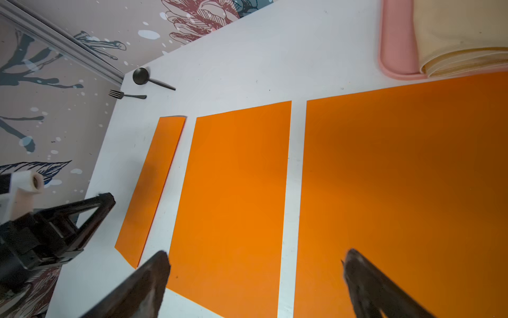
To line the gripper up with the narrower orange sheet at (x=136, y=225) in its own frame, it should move 26 cm left and 20 cm down.
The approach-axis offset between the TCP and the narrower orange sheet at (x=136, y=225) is 21 cm.
